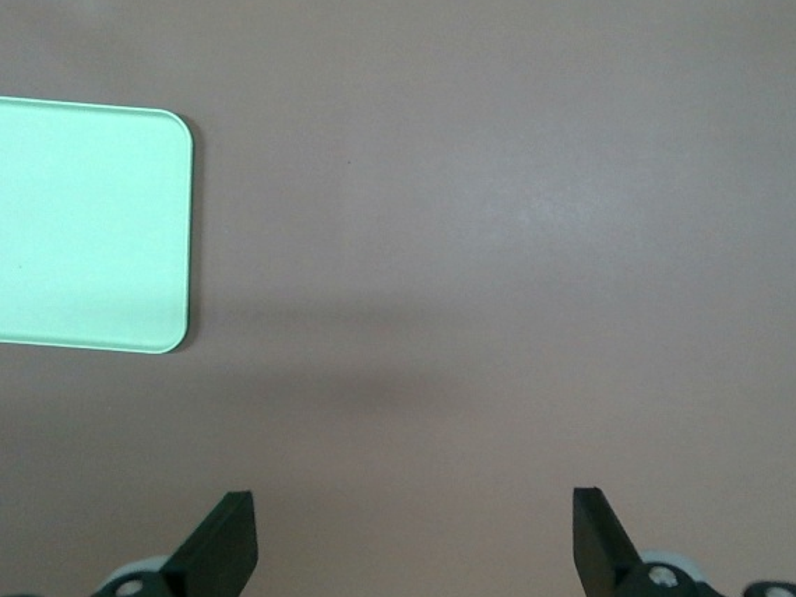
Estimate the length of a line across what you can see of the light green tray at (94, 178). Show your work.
Real span ≈ 26.6 cm
Edges: (90, 347), (96, 105)
Span in the image = √((96 - 90)² + (347 - 105)²) = 242 px
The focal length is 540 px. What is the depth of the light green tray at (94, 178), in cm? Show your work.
Distance from the camera = focal length · real span / span in the image = 540 · 26.6 / 242 = 59.4 cm
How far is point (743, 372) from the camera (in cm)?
61.0
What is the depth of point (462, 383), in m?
0.614
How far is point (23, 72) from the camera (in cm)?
57.8
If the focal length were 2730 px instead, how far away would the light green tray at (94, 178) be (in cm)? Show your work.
Distance from the camera = focal length · real span / span in the image = 2730 · 26.6 / 242 = 300.1 cm
